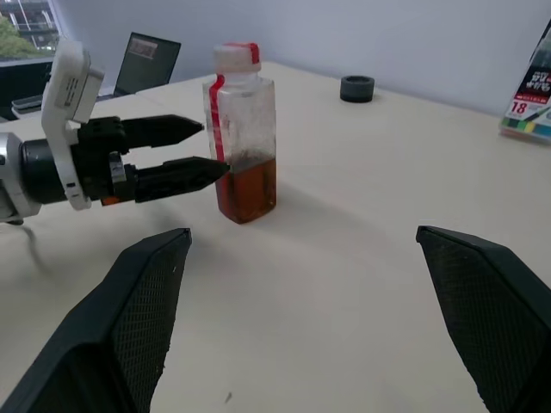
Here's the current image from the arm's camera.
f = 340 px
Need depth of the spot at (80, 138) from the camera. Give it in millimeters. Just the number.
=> 233
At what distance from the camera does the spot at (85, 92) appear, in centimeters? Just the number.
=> 20.8
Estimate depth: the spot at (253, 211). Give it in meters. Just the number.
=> 0.330
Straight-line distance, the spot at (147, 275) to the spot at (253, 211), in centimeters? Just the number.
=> 26.0
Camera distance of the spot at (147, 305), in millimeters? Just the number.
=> 70
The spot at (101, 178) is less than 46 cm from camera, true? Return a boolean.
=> True
